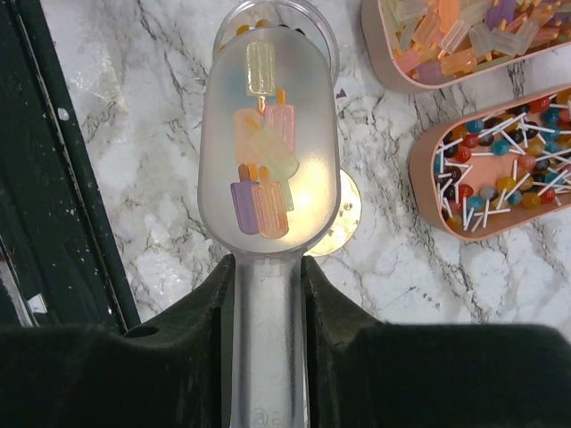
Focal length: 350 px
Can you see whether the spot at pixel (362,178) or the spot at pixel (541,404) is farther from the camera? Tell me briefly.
The spot at pixel (362,178) is the farther one.
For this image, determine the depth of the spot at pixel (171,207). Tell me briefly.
About 11.3 inches.
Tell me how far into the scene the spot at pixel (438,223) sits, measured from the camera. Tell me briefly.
Maybe 11.6 inches.
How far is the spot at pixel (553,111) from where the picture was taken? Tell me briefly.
I'd say 12.3 inches.
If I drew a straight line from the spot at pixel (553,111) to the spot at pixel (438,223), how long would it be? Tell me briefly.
Roughly 6.0 inches.
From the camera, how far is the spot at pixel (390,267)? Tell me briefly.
Close to 13.1 inches.
